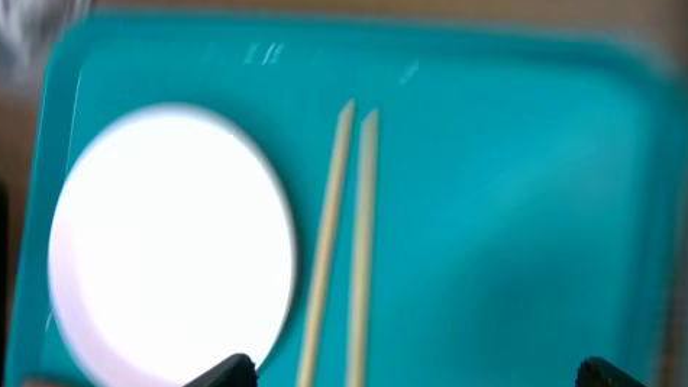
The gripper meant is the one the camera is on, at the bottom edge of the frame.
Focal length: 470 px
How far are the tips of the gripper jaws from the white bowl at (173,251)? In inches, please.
Around 10.7 inches.
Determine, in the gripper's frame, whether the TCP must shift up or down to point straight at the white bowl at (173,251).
Down.
